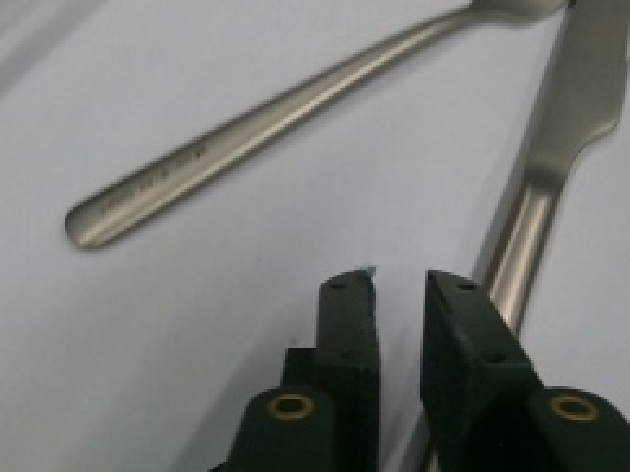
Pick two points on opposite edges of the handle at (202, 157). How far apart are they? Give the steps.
Physical size ≈ 12.2 cm
Edges: (70, 237), (439, 16)
Apparent size = sqrt((439 - 70)^2 + (237 - 16)^2) = 430 px
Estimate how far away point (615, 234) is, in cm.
14.3
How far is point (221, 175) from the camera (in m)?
0.14
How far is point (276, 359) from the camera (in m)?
0.13
